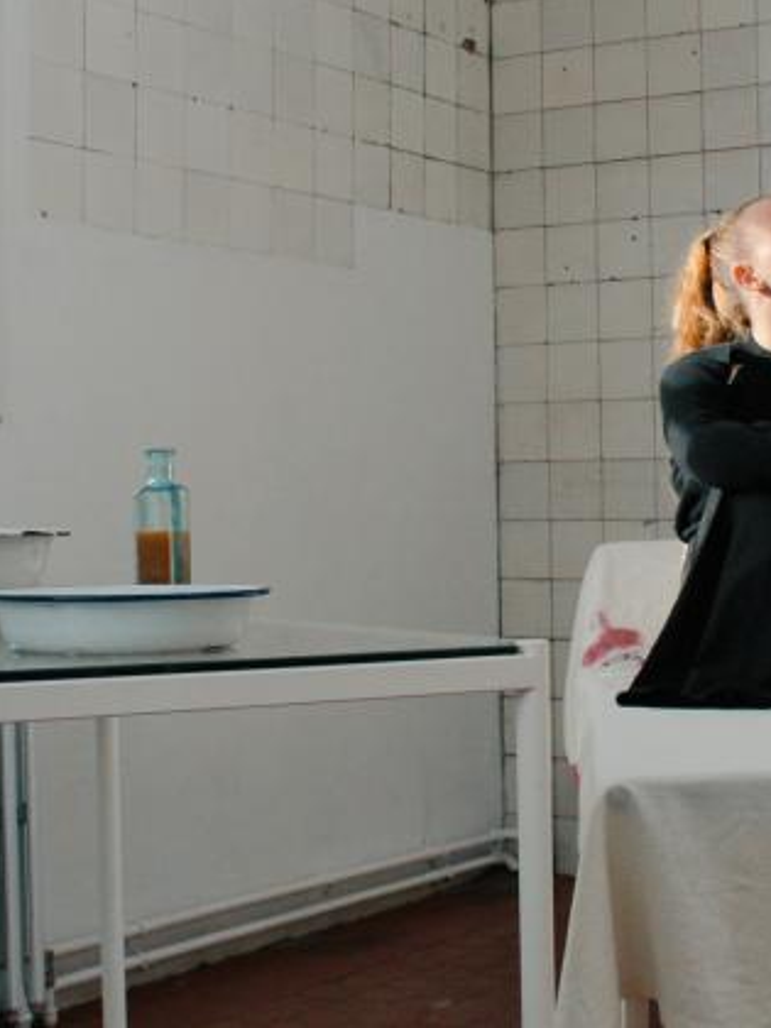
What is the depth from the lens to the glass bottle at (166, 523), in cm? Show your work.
Edges: (162, 447), (162, 584)
Actual size across the line of sight ~ 17.1 cm
Size in pixels = 584 - 447 = 137 px
Focal length ~ 1720 px
Distance from the camera = focal length * actual size / size in pixels = 1720 * 17.1 / 137 = 214.7 cm
